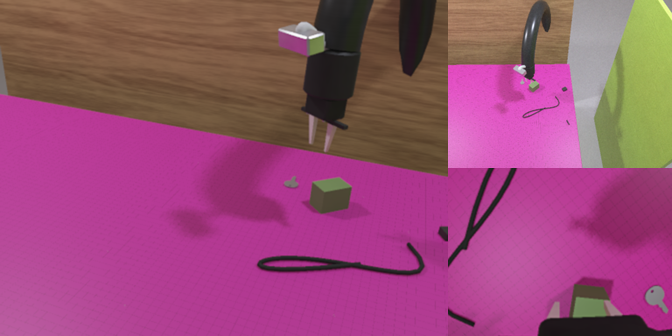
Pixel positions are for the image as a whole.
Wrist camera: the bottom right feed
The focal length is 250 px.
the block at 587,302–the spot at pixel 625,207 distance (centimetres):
11.2
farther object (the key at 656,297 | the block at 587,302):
key
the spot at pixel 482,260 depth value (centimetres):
27.9
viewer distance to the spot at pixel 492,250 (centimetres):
27.7
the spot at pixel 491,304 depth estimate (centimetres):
29.0
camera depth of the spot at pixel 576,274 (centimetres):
28.2
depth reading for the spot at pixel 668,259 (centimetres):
27.9
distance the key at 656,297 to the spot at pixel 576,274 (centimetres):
10.4
